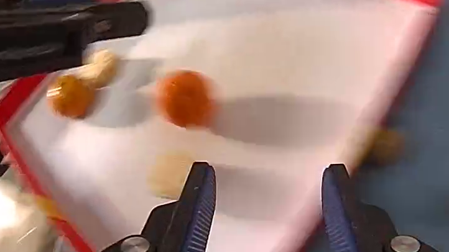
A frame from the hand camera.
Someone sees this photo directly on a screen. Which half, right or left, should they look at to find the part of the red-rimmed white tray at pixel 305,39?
right
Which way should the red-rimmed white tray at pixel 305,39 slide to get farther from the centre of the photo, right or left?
right
